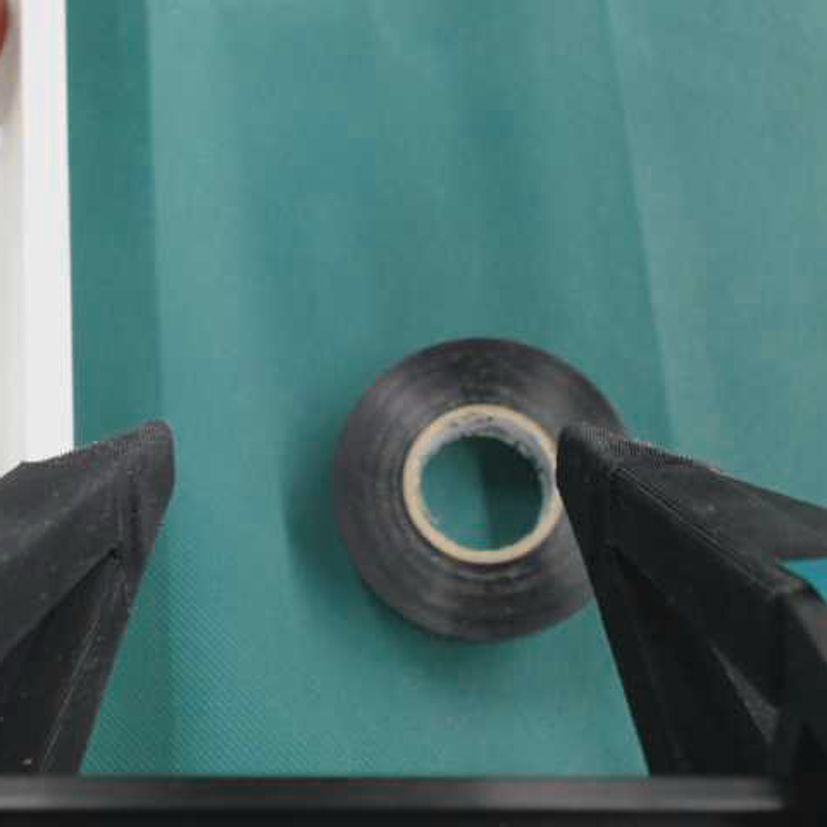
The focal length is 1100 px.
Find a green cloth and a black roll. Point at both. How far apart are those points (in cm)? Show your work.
Green cloth: pixel (326, 188), depth ≈ 29.6 cm
Black roll: pixel (498, 388), depth ≈ 25.9 cm
Gap across the image ≈ 6.8 cm
Depth gap = 29.6 − 25.9 = 3.7 cm
Total distance = √(gap across the image² + depth gap²) = √(6.8² + 3.7²) = 7.7 cm
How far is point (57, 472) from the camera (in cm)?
13.4
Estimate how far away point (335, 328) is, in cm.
28.5
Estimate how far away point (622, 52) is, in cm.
30.5
